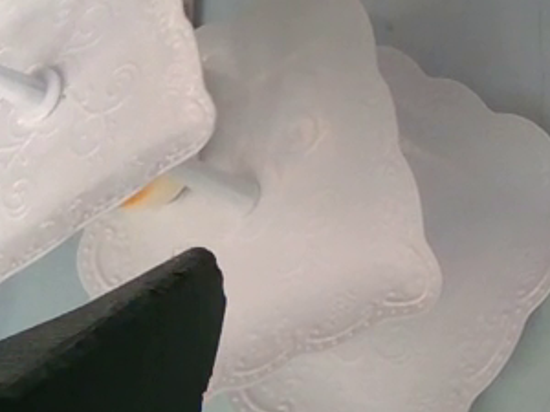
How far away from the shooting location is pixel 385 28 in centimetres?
55.6

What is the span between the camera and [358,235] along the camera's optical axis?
351mm

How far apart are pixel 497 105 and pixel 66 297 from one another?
357 mm

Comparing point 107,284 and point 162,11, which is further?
point 107,284

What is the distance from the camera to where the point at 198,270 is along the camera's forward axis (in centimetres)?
14.4

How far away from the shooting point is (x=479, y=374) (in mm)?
439

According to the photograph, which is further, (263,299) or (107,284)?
(107,284)

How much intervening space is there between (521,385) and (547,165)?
12.8 centimetres

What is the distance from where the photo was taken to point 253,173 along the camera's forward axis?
40.3 centimetres

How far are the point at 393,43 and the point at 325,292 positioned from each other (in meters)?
0.252

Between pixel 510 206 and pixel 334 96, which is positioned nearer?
pixel 334 96

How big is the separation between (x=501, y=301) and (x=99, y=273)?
21.8cm

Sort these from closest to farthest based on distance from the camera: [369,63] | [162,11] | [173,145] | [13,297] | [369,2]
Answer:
[173,145], [162,11], [369,63], [369,2], [13,297]

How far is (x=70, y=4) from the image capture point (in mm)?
324

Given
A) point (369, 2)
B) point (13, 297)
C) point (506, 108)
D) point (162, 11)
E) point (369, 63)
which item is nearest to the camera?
point (162, 11)

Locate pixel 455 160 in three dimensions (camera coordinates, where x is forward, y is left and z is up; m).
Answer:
(0.487, -0.113, 0.029)

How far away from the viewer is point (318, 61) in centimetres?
39.4

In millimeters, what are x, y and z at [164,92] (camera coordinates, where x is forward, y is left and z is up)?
(271, 35, 37)

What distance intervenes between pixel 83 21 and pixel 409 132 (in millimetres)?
254

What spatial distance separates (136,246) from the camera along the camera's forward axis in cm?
43.9

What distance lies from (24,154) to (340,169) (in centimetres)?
13.2

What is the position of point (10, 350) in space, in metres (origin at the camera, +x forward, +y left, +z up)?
(0.106, 0.031, -0.018)

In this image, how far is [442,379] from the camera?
44.8cm
